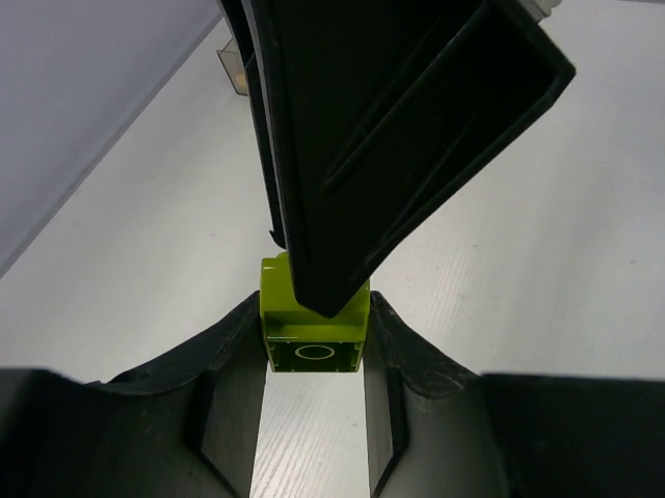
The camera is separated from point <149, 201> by 0.479 meters.
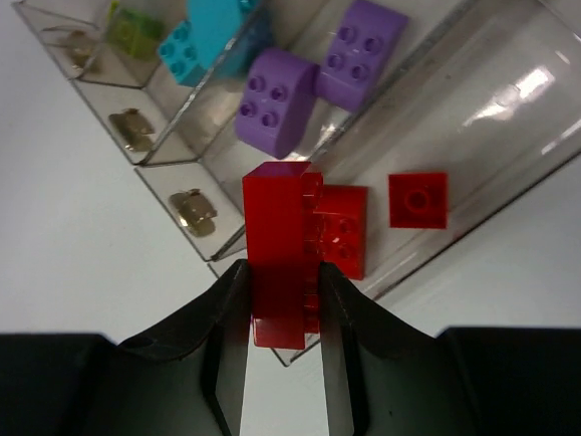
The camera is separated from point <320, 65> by 0.239 meters.
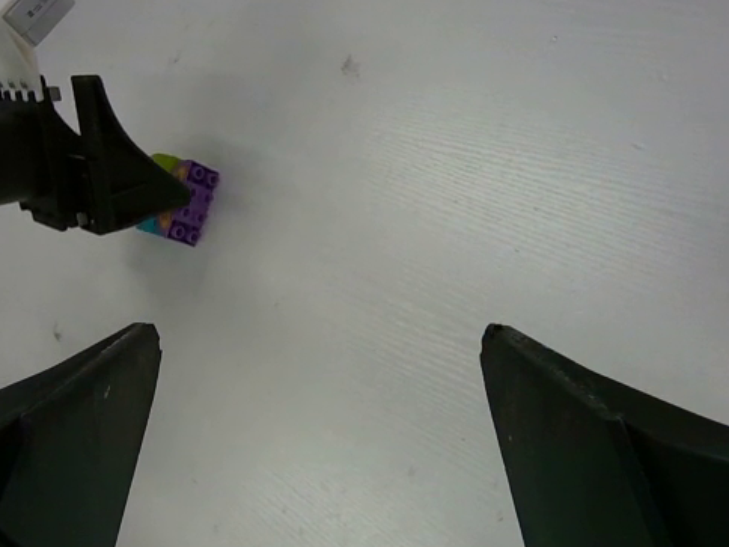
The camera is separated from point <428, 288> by 0.362 meters.
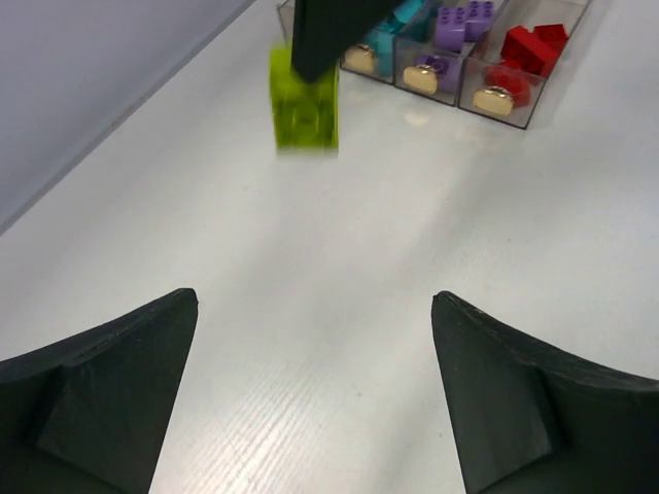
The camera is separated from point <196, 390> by 0.345 meters.
